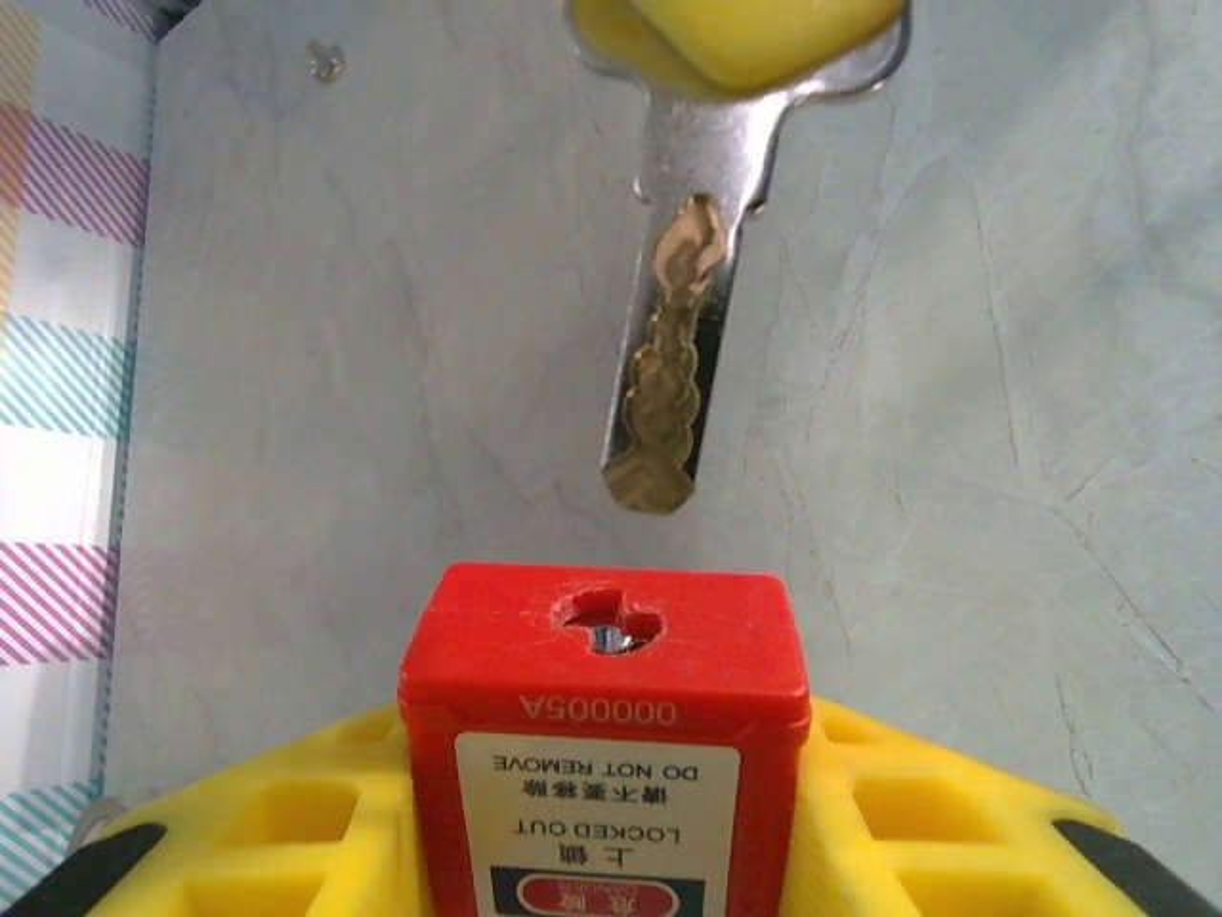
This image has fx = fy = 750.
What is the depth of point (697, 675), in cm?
6.7
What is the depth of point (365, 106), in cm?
47.7
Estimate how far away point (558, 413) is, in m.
0.349
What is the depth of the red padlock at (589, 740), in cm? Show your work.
Actual size ≈ 3.6 cm
Endpoints: (411, 740), (804, 740)
Apparent size = 804 - 411 = 393 px
Distance = focal length · actual size / apparent size = 750 · 3.6 / 393 = 6.9 cm
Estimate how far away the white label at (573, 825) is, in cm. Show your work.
Actual size ≈ 2.6 cm
Endpoints: (466, 825), (732, 825)
Apparent size = 732 - 466 = 266 px
Distance = focal length · actual size / apparent size = 750 · 2.6 / 266 = 7.3 cm
